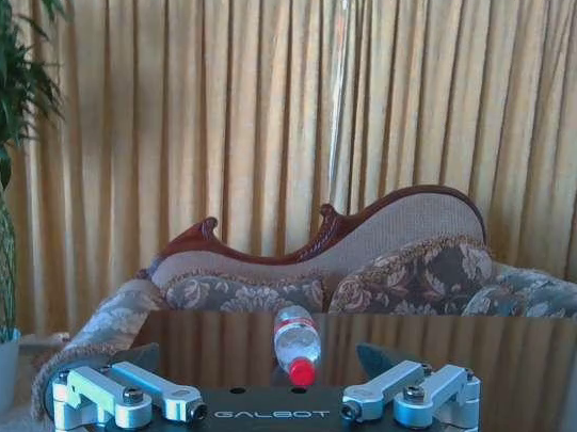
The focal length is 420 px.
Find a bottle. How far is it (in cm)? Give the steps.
Pixel: (295, 336)
Edge pixels: (274, 345), (320, 345)
Apparent size = 320 - 274 = 46 px
Physical size ≈ 6.4 cm
Distance = focal length · physical size / apparent size = 420 · 6.4 / 46 = 58.4 cm
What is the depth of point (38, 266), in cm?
252.0
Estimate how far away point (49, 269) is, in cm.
254.0
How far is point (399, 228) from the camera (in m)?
1.99
